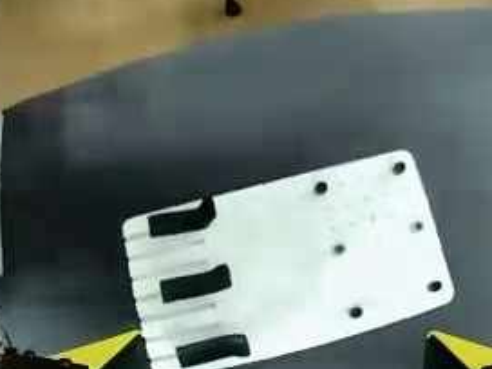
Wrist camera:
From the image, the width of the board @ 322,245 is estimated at 16 cm.
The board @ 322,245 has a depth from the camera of 35 cm.
